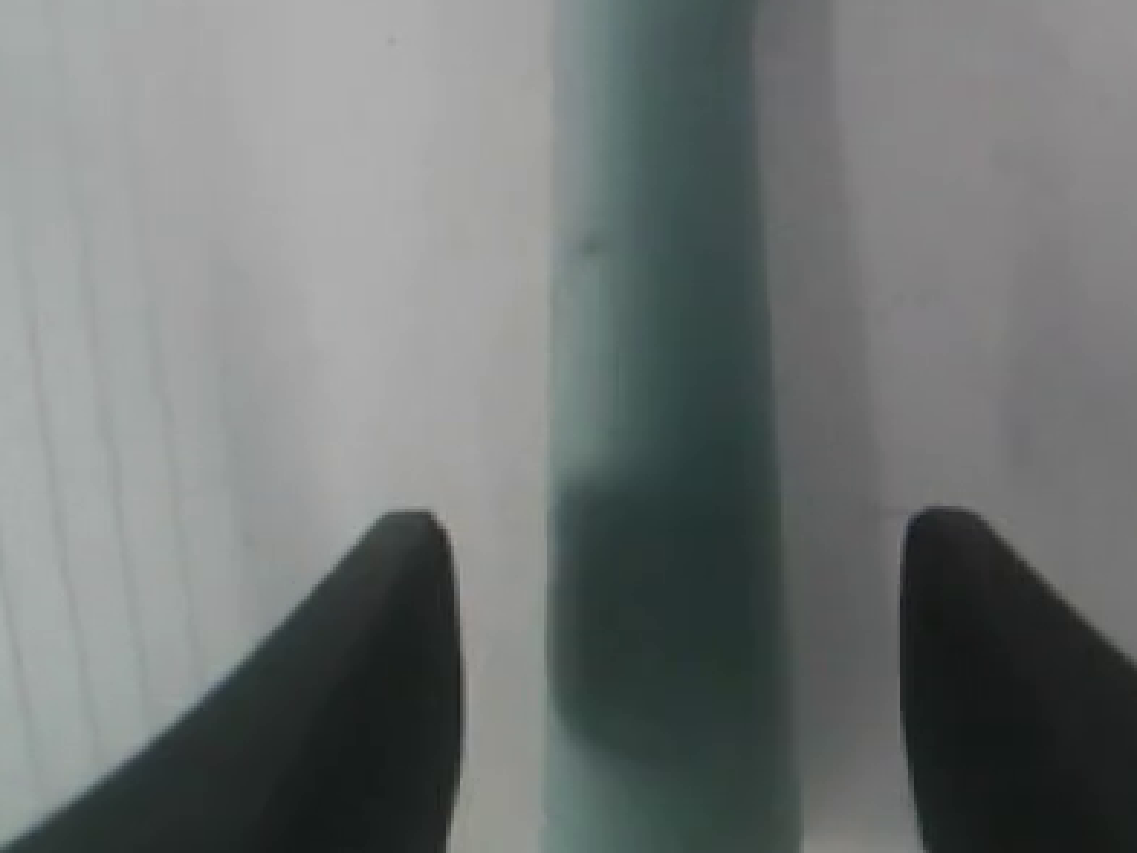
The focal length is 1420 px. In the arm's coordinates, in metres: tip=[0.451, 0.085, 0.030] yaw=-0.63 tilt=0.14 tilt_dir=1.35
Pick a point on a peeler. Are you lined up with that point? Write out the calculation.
Peeler: at (661, 339)
Spot straight below the gripper: (683, 607)
Offset right in the image ≈ -0.003 m
Offset up in the image ≈ 0.024 m
Image right, in the arm's axes = (cos(yaw), sin(yaw)) = (cos(-0.63), sin(-0.63)) = (0.808, -0.589)
Image up, in the arm's axes = (-sin(yaw), cos(yaw)) = (0.589, 0.808)
Move = offset right × image right + offset up × image up = -0.003 × (0.808, -0.589) + 0.024 × (0.589, 0.808) = (0.012, 0.021) m
Target = tip + move = (0.451, 0.085) + (0.012, 0.021) = (0.463, 0.106) m
Length of the move = √(0.012² + 0.021²) = 0.024 m
Lined up (within 0.02 m)? 0.024 ≥ 0.02, so no
